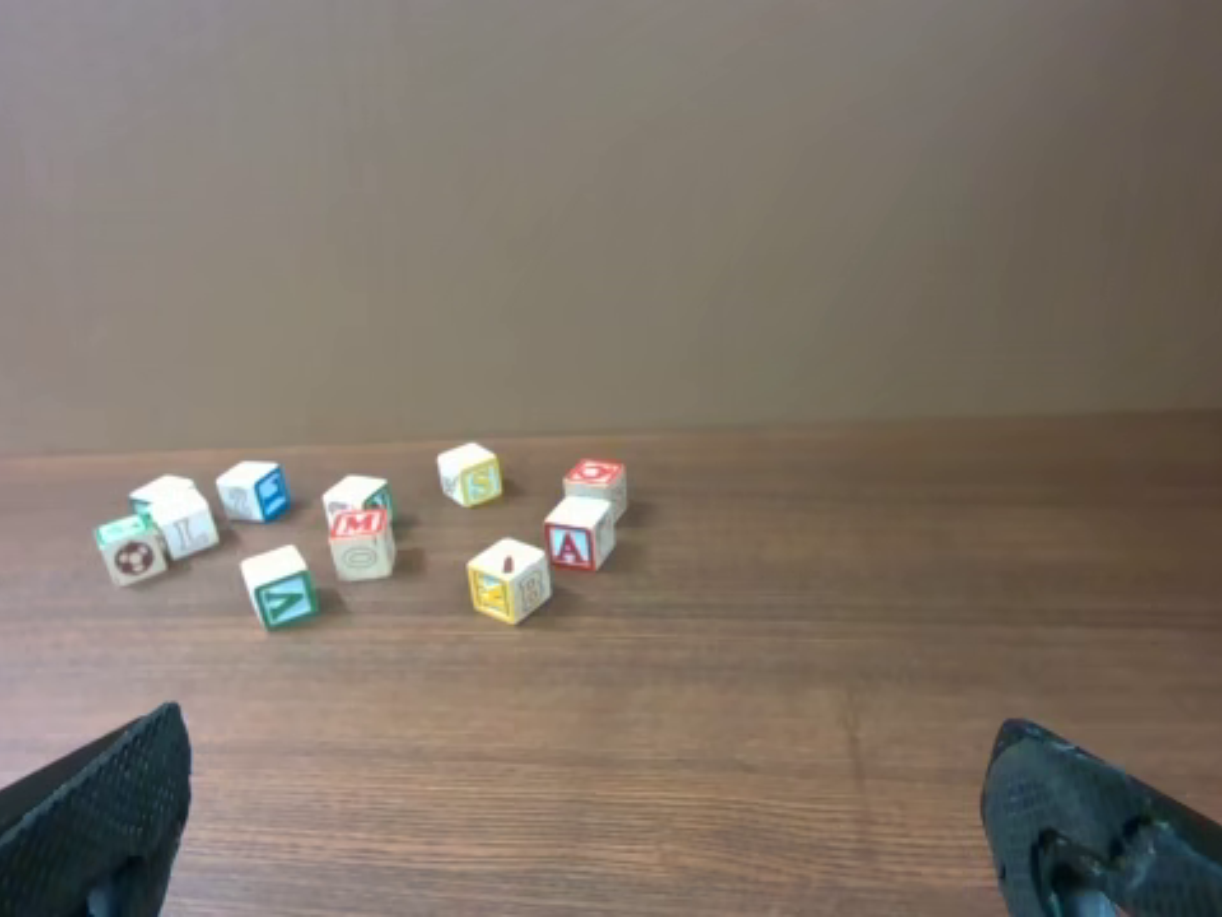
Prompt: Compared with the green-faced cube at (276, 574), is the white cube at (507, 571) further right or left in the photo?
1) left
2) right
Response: 2

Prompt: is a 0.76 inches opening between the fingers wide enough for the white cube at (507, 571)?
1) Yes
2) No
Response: 2

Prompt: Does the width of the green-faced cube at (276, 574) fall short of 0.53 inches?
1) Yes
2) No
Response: 2

